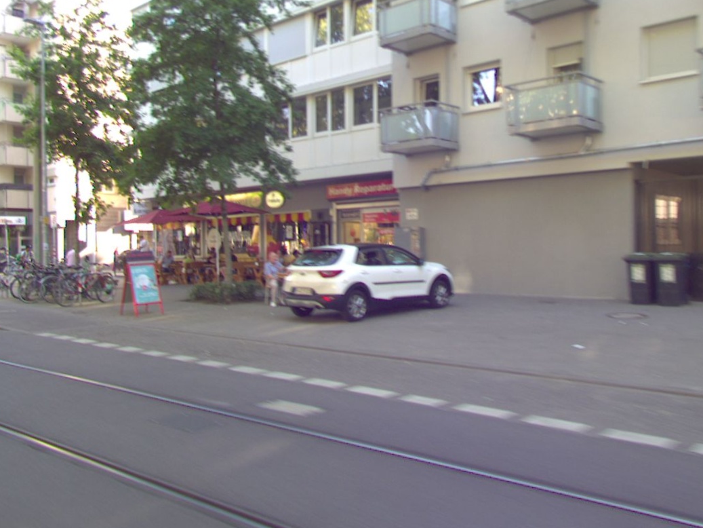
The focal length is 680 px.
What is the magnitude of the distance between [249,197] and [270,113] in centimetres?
902

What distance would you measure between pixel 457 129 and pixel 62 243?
115ft

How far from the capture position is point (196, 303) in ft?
58.6

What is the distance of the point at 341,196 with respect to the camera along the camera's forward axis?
21734 mm

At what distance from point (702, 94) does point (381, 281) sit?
23.1 feet

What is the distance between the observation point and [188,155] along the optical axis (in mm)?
18411

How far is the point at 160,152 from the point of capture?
1731cm

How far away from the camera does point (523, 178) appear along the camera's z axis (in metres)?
16.5

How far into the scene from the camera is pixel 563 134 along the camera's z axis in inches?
605

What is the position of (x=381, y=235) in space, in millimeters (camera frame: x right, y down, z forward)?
(1088, -985, 24147)

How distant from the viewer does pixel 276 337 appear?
11.6 metres

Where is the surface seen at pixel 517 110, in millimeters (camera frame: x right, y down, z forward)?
(3750, -3346, 15028)

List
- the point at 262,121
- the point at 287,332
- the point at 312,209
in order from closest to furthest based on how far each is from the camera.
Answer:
the point at 287,332, the point at 262,121, the point at 312,209

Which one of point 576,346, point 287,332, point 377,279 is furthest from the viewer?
point 377,279

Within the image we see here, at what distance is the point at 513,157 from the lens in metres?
16.5

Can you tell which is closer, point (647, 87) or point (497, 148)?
point (647, 87)

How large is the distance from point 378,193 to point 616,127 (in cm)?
782

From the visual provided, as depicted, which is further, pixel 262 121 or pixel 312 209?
pixel 312 209

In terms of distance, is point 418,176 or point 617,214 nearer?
point 617,214

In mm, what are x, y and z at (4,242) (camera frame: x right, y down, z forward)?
(-22883, -1410, 45427)

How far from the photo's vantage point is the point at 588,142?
14.9 meters

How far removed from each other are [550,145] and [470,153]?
7.49ft

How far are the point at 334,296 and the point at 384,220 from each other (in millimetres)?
8684
